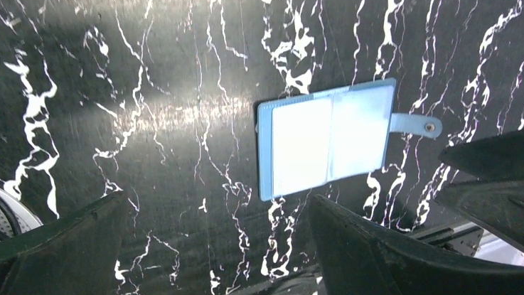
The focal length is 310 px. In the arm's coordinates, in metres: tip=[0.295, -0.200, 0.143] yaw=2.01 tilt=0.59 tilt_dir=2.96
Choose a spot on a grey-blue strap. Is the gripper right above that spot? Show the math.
Grey-blue strap: at (424, 126)
Spot straight below the gripper: (164, 127)
Error right in the image ≈ 0.271 m
Error up in the image ≈ -0.018 m
Image right, in the arm's axes = (cos(yaw), sin(yaw)) = (cos(2.01), sin(2.01)) = (-0.425, 0.905)
Image up, in the arm's axes = (-sin(yaw), cos(yaw)) = (-0.905, -0.425)
Move = error right × image right + error up × image up = 0.271 × (-0.425, 0.905) + (-0.018) × (-0.905, -0.425) = (-0.099, 0.253) m
Target = tip + move = (0.295, -0.200) + (-0.099, 0.253) = (0.196, 0.053) m
Distance to move = √((-0.099)² + 0.253²) = 0.272 m
Lined up (within 0.02 m)? 0.272 ≥ 0.02, so no
